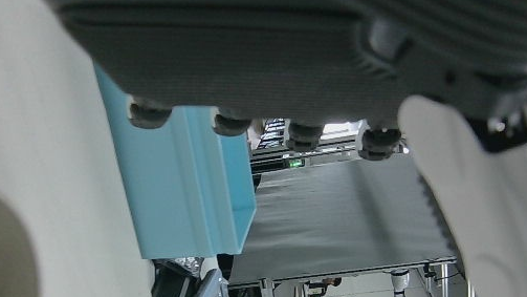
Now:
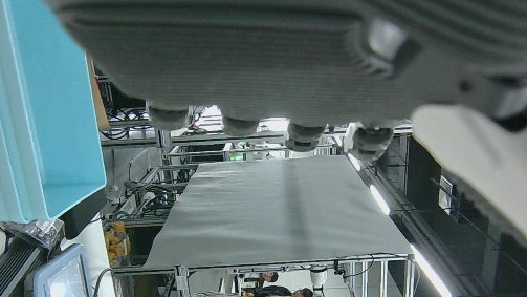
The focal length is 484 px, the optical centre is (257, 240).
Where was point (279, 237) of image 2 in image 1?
[360, 242]
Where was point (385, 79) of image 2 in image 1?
on the gripper
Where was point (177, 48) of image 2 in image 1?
on the gripper
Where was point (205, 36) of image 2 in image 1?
on the gripper
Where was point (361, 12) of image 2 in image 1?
on the gripper
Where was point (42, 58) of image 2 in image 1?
hidden
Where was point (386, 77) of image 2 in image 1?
on the gripper
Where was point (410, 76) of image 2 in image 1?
on the gripper
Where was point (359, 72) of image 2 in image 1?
on the gripper
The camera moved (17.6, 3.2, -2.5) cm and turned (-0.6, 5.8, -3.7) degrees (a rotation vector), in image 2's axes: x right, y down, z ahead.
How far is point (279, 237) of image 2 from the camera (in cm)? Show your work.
In image 1: (360, 242)
Lens distortion: small
With the camera's turn undone = (360, 242) rotated by (0.6, -5.8, 3.7) degrees = (310, 242)
Shift in x = 310 - 279 = 31 px
Pixels from centre = 310 - 257 = 53 px
Depth = (focal length × move right - pixels from centre × move ahead) / shift = (484 × 17.6 - 53 × (-2.5)) / 31 = (8518.4 - (-132.5)) / 31 = 8650.9 / 31 = 279.1 cm
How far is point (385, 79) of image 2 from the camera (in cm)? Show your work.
In image 1: it moves with the camera, so can't triangulate
Estimated depth ≈ 9.8 cm
